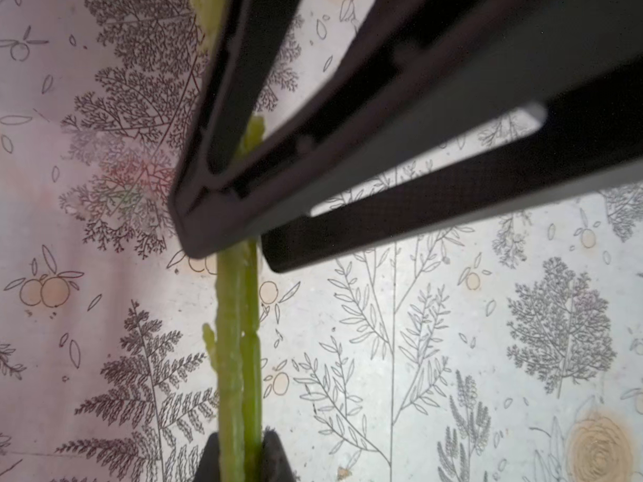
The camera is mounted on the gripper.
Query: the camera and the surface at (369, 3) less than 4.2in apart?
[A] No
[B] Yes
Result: A
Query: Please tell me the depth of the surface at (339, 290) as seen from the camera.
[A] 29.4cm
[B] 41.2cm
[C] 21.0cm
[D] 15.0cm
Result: D
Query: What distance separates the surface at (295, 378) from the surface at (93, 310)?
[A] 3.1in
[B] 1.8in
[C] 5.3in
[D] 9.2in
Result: A
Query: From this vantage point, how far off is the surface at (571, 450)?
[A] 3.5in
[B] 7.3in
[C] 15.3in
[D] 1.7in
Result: B
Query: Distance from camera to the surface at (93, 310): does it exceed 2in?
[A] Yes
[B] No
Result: A
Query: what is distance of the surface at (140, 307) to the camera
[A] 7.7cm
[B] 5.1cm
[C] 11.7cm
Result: C
